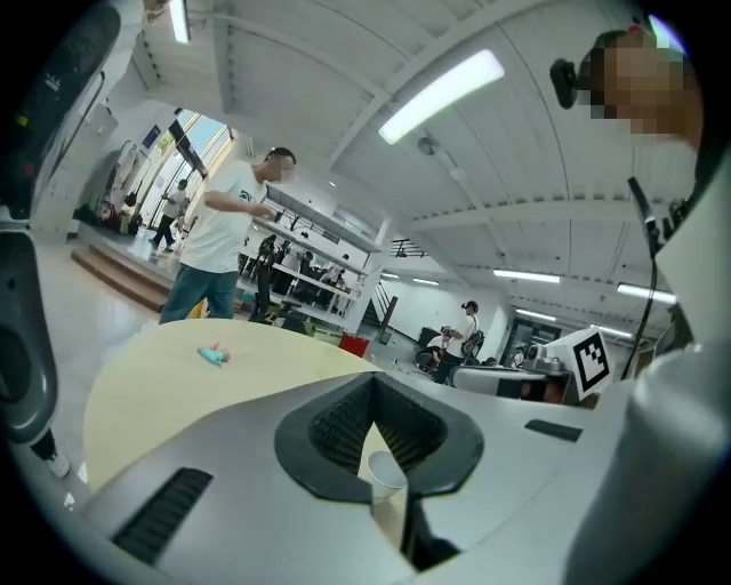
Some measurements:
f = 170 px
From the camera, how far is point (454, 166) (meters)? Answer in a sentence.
Its depth is about 1.44 meters.
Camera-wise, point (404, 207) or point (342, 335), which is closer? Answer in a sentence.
Point (342, 335) is nearer the lens.
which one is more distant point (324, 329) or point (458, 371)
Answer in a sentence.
Point (324, 329) is further away.
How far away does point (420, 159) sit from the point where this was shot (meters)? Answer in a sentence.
Point (420, 159) sits about 1.78 meters away.
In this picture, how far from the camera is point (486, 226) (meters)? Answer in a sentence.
The depth is 2.41 meters.
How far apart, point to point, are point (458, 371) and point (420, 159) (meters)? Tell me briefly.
Approximately 2.42 meters.
